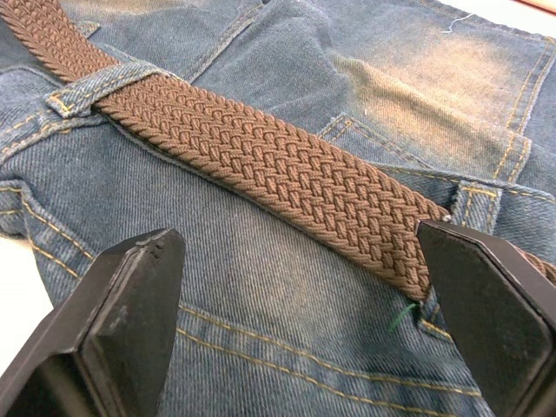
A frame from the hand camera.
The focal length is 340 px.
Q: From where this photo was taken, how far away is point (314, 345)?
A: About 10.1 cm
Q: I'm wondering how far point (307, 216) is from point (37, 103).
A: About 10.6 cm
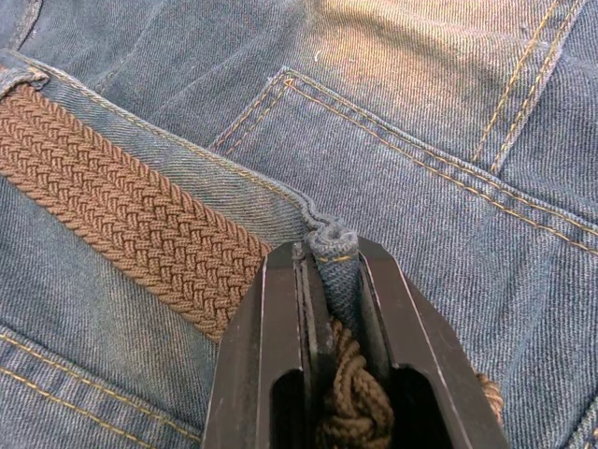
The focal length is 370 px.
Q: From where this photo was taken, how far away is point (161, 42)?
A: About 15.6 cm
Q: I'm wondering how far point (136, 21) is from point (292, 226).
A: About 13.2 cm
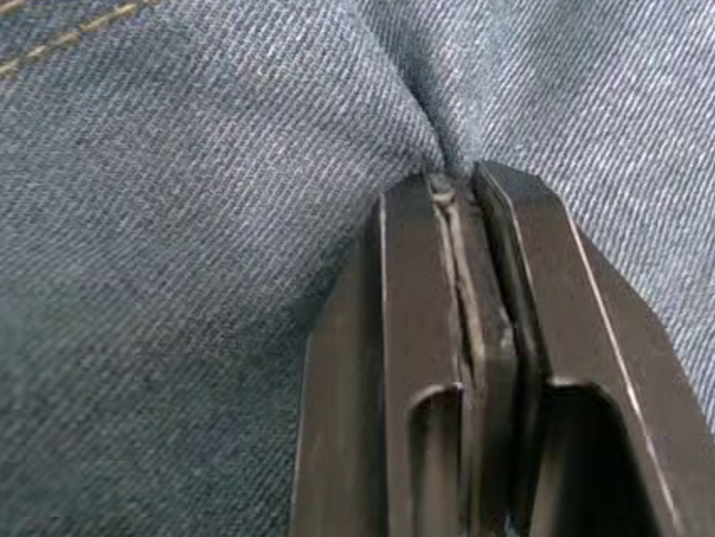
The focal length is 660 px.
Q: From where this photo was taken, how far away is point (382, 337)?
A: About 6.2 cm
Q: I'm wondering how far point (251, 2) is from point (382, 337).
A: About 5.0 cm
